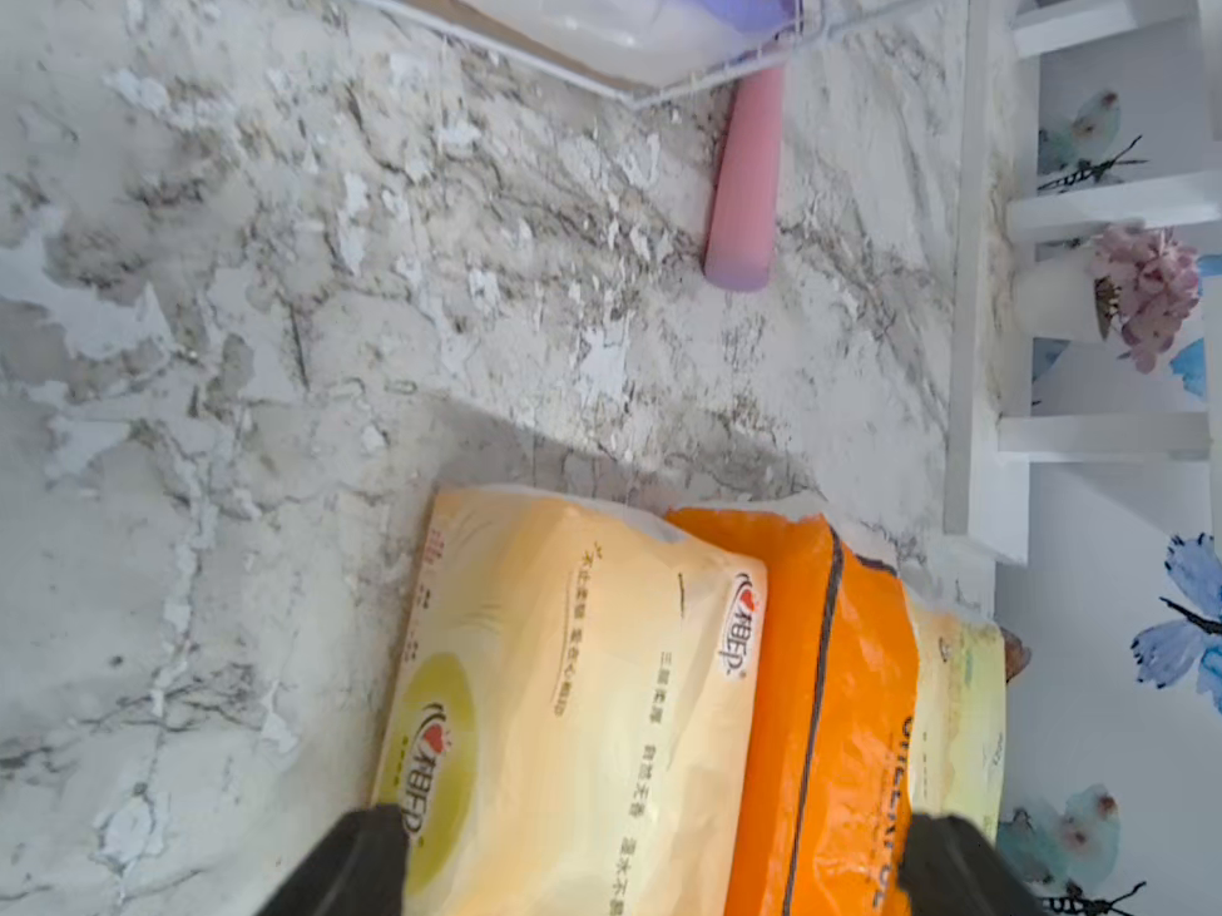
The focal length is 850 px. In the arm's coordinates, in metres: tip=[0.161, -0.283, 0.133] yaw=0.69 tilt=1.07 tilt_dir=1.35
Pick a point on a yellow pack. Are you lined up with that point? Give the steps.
Yellow pack: at (579, 655)
Going straight down, the gripper lands at: (133, 691)
Offset right in the picture ≈ 0.072 m
Offset up in the picture ≈ 0.000 m
Picture right, in the arm's axes = (cos(yaw), sin(yaw)) = (cos(0.69), sin(0.69)) = (0.771, 0.637)
Picture up, in the arm's axes = (-sin(yaw), cos(yaw)) = (-0.637, 0.771)
Move = offset right × picture right + offset up × picture up = 0.072 × (0.771, 0.637) + 0.000 × (-0.637, 0.771) = (0.056, 0.046) m
Goal = tip + move = (0.161, -0.283) + (0.056, 0.046) = (0.217, -0.237) m
Length of the move = √(0.056² + 0.046²) = 0.072 m
Lined up (within 0.02 m)? 0.072 ≥ 0.02, so no
